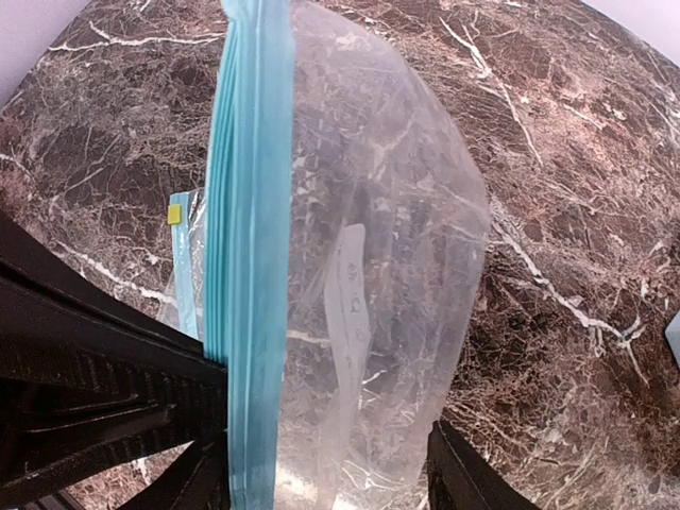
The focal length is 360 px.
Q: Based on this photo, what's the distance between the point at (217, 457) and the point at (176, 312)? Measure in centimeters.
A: ~17.5 centimeters
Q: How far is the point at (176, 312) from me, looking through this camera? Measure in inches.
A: ~9.2 inches
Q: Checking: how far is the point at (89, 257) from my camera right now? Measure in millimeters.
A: ~250 millimeters
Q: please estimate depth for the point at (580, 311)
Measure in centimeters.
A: ~21.5 centimeters
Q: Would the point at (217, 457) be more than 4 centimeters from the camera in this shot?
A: yep
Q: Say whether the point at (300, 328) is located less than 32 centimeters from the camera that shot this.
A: yep
